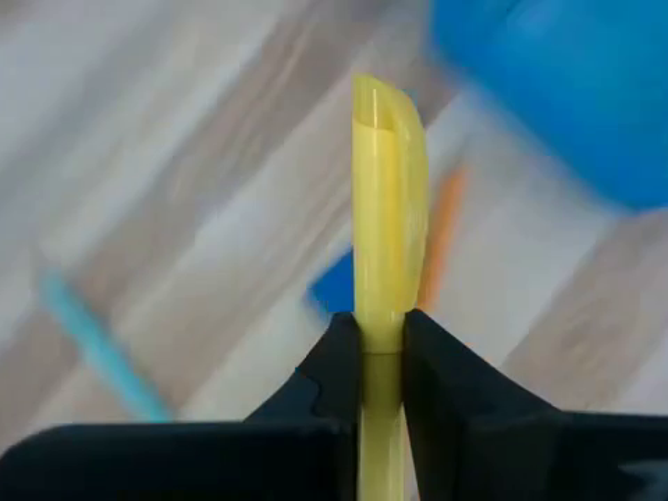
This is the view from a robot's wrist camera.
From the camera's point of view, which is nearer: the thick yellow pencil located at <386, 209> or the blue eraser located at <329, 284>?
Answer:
The thick yellow pencil
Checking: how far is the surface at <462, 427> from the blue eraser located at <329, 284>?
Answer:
Approximately 12.6 cm
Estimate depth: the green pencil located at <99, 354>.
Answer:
Approximately 18.3 cm
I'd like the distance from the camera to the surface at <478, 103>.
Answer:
Approximately 20.4 cm
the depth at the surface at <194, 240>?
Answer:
Approximately 19.1 cm
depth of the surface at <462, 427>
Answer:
Approximately 6.4 cm
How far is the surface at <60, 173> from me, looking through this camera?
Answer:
Approximately 19.3 cm
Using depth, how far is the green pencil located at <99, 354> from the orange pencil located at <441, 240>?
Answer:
Approximately 15.0 cm
